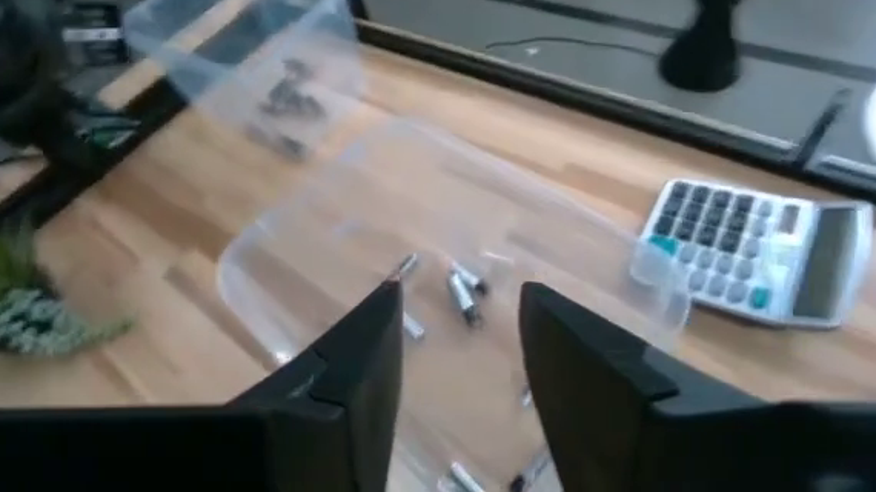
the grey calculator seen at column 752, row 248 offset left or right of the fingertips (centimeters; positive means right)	25
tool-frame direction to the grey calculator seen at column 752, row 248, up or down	down
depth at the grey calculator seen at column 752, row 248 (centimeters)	39
